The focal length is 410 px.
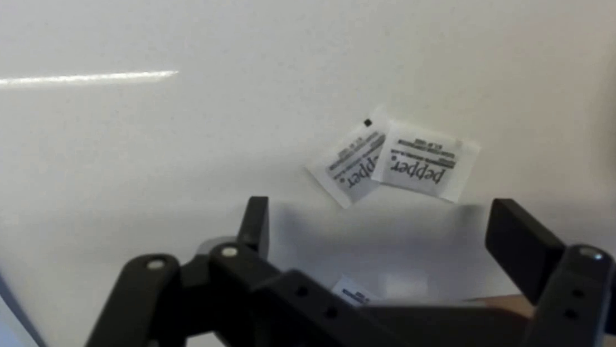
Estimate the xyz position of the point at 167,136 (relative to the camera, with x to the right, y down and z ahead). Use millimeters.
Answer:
(-57, -15, 165)

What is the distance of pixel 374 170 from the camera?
16.9cm

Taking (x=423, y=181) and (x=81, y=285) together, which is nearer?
(x=423, y=181)

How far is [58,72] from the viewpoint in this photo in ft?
0.510

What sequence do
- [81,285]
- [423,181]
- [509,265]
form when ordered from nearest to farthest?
[509,265] → [423,181] → [81,285]

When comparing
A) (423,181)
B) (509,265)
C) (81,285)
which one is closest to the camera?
(509,265)

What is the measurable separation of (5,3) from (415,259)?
19.1 cm

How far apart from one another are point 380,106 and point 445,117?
0.085 feet

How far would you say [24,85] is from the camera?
6.19 inches

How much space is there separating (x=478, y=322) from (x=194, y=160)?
0.396ft

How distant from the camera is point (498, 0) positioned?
0.145 m

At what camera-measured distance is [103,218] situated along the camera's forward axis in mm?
179

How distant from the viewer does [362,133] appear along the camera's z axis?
16.3 centimetres

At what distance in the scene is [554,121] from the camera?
6.36 inches

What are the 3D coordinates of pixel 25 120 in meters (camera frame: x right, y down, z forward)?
(-0.113, -0.021, 0.162)

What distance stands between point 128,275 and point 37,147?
0.099m

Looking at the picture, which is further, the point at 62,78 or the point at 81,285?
the point at 81,285

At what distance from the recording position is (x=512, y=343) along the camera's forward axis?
0.085 meters

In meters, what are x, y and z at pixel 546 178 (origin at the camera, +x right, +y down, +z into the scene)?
(0.098, 0.002, 0.170)

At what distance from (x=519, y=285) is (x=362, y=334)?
0.087m

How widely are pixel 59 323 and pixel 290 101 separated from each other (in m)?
0.160

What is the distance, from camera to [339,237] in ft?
0.593
